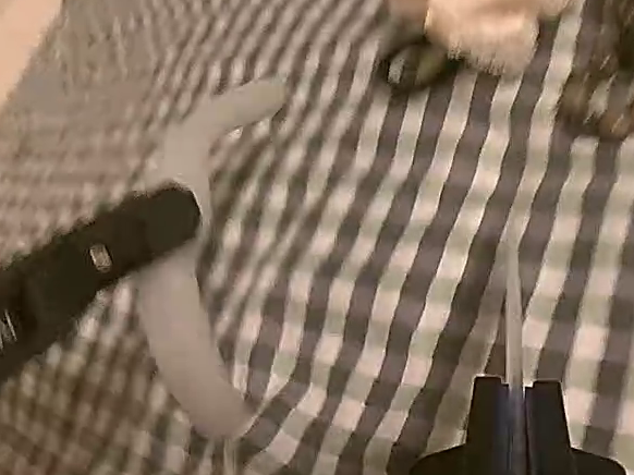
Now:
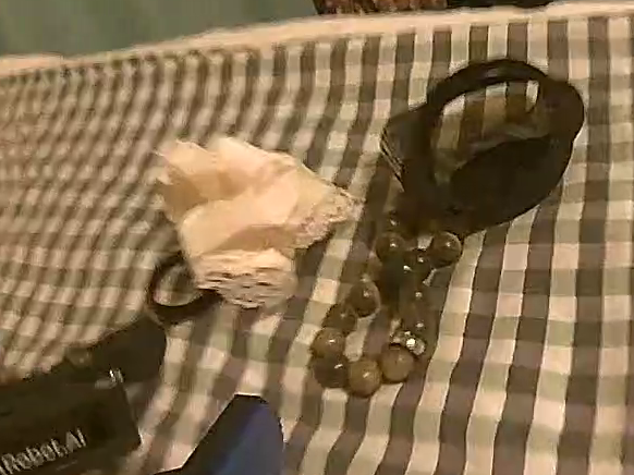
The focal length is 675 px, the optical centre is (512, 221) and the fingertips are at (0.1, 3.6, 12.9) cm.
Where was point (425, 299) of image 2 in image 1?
out of view
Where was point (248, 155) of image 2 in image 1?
out of view
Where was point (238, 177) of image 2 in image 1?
out of view
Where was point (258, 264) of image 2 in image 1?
[507, 30]
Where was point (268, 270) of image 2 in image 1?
[515, 37]
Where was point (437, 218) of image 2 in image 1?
out of view
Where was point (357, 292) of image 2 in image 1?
[594, 61]
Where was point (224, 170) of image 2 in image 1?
out of view
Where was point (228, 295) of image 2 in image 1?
[474, 62]
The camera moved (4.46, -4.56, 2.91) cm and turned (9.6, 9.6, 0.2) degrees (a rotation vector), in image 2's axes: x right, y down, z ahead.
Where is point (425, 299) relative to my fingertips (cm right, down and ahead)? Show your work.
In image 1: out of view, so can't triangulate
Depth by eye ≈ 23.0 cm
Right of the camera = (x − centre x) × depth ÷ focal length = (425 − 512) × 23.0 ÷ 675 = -3.0 cm
Down from the camera = (y − centre y) × depth ÷ focal length = (299 − 221) × 23.0 ÷ 675 = 2.7 cm
Offset = (right, down, depth) − fingertips = (-3.0, 2.7, 23.0) − (0.1, 3.6, 12.9) = (-3.1, -0.9, 10.1) cm
Would the fingertips close on that exact spot? no
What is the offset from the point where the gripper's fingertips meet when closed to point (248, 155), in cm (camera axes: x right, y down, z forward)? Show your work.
In image 1: out of view, so can't triangulate
Depth by eye ≈ 24.2 cm
Right of the camera ≈ -10.0 cm
Down from the camera ≈ -2.5 cm
Offset = (right, down, depth) − fingertips = (-10.0, -2.5, 24.2) − (0.1, 3.6, 12.9) = (-10.1, -6.1, 11.3) cm
Would the fingertips close on that exact spot? no
